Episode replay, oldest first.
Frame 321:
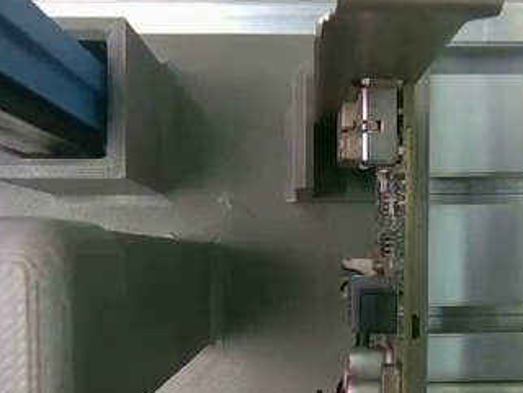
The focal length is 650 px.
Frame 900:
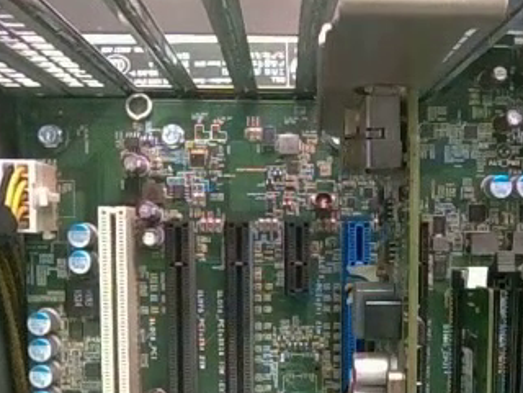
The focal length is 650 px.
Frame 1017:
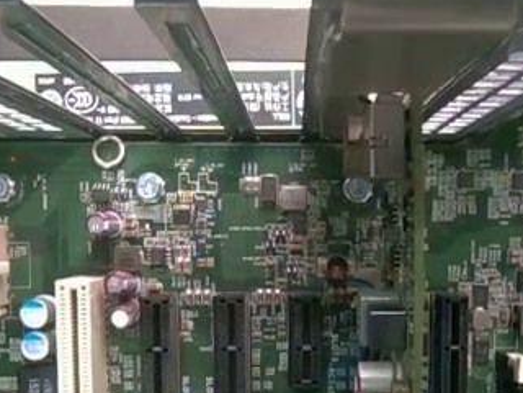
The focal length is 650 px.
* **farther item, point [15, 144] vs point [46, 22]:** Point [15, 144].
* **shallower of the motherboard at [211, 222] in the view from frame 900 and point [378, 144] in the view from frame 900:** Point [378, 144] in the view from frame 900.
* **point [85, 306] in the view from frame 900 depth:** 0.225 metres.
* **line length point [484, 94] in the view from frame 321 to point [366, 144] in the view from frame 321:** 0.097 metres.
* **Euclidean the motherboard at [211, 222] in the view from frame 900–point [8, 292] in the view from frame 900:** 0.072 metres.
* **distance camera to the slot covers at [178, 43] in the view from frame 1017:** 0.094 metres.
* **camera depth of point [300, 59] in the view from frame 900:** 0.187 metres.
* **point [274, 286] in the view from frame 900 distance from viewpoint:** 0.227 metres.
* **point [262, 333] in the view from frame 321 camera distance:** 0.190 metres.
